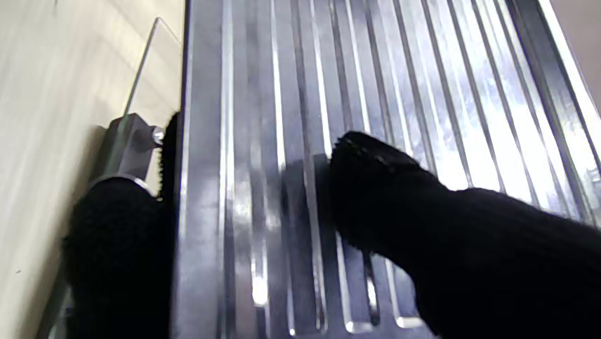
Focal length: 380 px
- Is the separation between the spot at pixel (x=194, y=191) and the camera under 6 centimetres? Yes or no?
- no
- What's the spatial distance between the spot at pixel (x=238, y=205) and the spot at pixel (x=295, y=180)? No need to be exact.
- 2 centimetres
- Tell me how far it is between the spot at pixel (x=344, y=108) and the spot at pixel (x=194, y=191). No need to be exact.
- 6 centimetres
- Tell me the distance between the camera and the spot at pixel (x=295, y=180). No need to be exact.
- 11 centimetres
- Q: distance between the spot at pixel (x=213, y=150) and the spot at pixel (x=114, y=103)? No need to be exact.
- 16 centimetres
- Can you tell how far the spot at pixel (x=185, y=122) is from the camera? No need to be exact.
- 10 centimetres
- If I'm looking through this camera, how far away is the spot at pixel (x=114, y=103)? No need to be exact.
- 23 centimetres
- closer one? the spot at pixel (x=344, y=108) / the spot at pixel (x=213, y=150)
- the spot at pixel (x=213, y=150)
